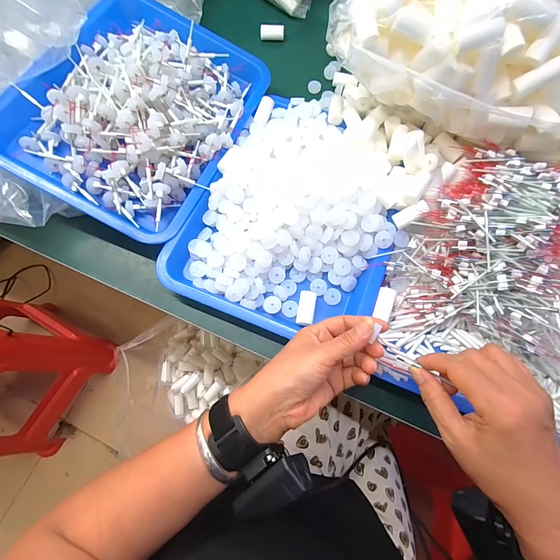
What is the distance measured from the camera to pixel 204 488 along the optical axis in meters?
0.258

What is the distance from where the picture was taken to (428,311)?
1.174 ft

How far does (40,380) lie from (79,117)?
1.096 m

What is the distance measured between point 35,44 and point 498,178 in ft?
1.907

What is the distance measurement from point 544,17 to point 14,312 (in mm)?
1352

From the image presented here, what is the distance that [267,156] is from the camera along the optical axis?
1.333 ft

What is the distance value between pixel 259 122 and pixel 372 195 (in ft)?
0.651

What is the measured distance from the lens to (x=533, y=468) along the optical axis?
0.208m

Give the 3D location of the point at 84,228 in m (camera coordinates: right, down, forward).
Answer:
(-0.278, -0.074, 0.432)

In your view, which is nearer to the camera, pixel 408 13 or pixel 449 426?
pixel 449 426

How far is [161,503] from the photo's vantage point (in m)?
0.243

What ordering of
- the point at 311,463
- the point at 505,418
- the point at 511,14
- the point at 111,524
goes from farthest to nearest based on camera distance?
the point at 311,463 → the point at 511,14 → the point at 111,524 → the point at 505,418

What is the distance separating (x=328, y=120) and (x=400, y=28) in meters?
0.137

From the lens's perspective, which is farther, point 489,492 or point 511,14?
point 511,14

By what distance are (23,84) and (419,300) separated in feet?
1.828

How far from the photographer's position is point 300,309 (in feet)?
1.198

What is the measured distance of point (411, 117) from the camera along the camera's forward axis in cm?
40.8

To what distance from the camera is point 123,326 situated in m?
1.165

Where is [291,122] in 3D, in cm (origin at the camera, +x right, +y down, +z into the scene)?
(1.7, -22.4, 43.0)

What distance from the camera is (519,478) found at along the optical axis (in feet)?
0.677

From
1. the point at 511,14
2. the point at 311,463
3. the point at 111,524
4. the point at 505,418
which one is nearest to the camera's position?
the point at 505,418

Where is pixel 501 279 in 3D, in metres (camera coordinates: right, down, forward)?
(0.238, 0.000, 0.324)

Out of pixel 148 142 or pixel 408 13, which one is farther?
pixel 148 142
